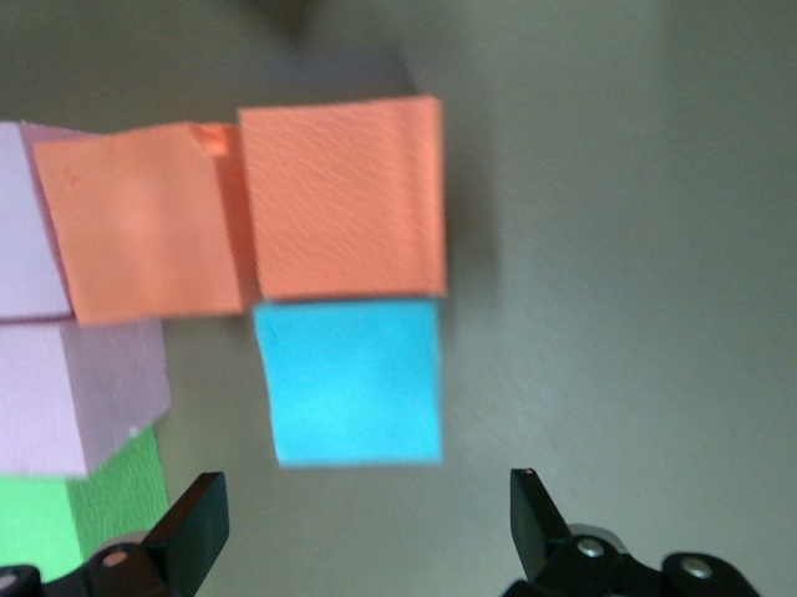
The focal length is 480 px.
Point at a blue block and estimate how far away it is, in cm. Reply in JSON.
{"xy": [353, 366], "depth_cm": 16.1}
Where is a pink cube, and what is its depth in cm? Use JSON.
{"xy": [81, 388], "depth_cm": 17.4}
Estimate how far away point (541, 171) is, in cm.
20.2
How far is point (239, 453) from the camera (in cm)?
24.4
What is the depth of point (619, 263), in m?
0.209
